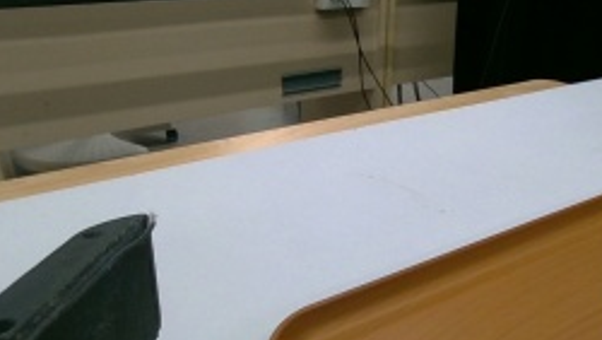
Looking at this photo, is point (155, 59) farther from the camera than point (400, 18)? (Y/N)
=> N.
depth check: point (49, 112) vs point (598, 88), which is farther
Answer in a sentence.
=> In this photo, of point (49, 112) and point (598, 88), the more distant one is point (49, 112).
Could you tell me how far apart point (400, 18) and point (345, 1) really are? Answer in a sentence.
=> In the real scene, point (400, 18) and point (345, 1) are separated by 21 cm, point to point.
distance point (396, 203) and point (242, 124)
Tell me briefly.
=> Straight-line distance, point (396, 203) to point (242, 124): 189 cm.
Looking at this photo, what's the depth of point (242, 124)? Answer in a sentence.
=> From the lens, point (242, 124) is about 220 cm away.
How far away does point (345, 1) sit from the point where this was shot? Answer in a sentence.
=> Point (345, 1) is at a depth of 155 cm.
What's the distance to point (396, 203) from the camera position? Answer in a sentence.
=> The picture puts point (396, 203) at a depth of 34 cm.
